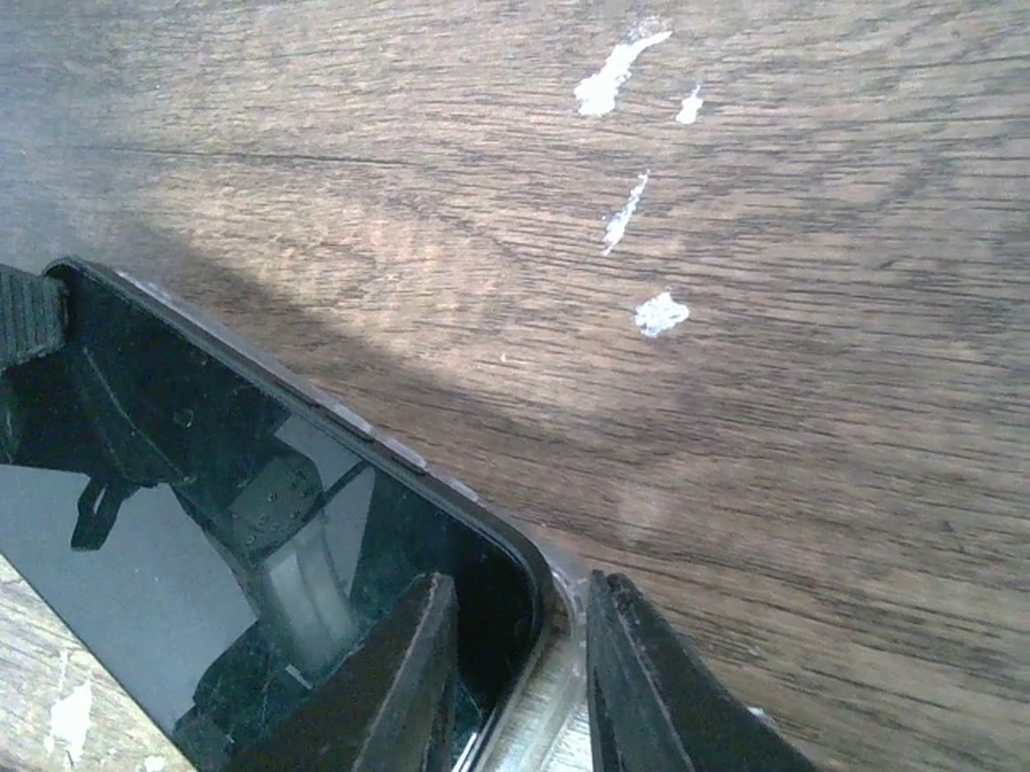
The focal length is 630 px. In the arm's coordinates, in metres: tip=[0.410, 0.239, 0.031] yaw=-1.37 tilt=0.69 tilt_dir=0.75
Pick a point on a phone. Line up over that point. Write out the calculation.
Phone: at (210, 518)
Going straight down, the gripper lands at: (522, 612)
Offset right in the picture ~ -0.064 m
Offset up in the picture ~ 0.013 m
Picture right, in the arm's axes = (cos(yaw), sin(yaw)) = (cos(-1.37), sin(-1.37)) = (0.199, -0.980)
Picture up, in the arm's axes = (-sin(yaw), cos(yaw)) = (0.980, 0.199)
Move = offset right * picture right + offset up * picture up = -0.064 * (0.199, -0.980) + 0.013 * (0.980, 0.199) = (0.000, 0.065) m
Target = tip + move = (0.410, 0.239) + (0.000, 0.065) = (0.410, 0.304) m
Length of the move = sqrt(0.000**2 + 0.065**2) = 0.065 m
Lined up to begin with (within 0.02 m)? 0.065 >= 0.02, so no
